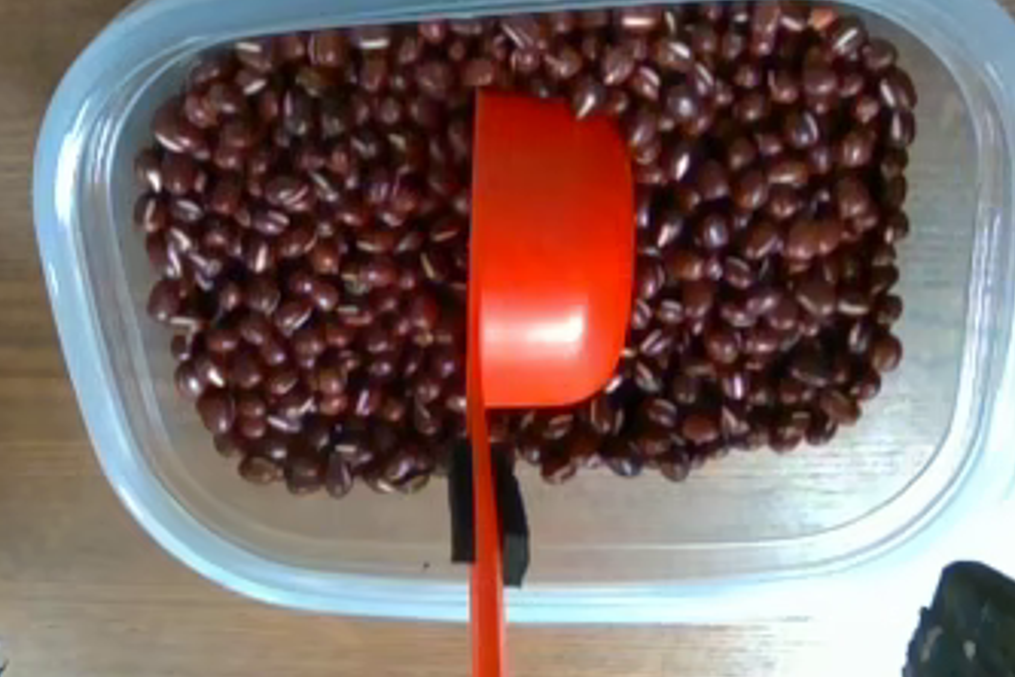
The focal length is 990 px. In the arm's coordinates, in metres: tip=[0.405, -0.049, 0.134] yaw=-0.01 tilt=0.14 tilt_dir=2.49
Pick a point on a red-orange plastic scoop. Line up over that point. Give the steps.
Red-orange plastic scoop: pixel (550, 254)
Where the gripper would land: (509, 297)
Error right in the picture ≈ 0.007 m
Error up in the picture ≈ 0.006 m
Picture right, in the arm's axes = (cos(yaw), sin(yaw)) = (cos(-0.01), sin(-0.01)) = (1.000, -0.010)
Picture up, in the arm's axes = (-sin(yaw), cos(yaw)) = (0.010, 1.000)
Move = error right × picture right + error up × picture up = 0.007 × (1.000, -0.010) + 0.006 × (0.010, 1.000) = (0.007, 0.006) m
Target = tip + move = (0.405, -0.049) + (0.007, 0.006) = (0.412, -0.043) m
Distance to move = √(0.007² + 0.006²) = 0.009 m
Lined up before moving (within 0.02 m)? 0.009 < 0.02, so yes
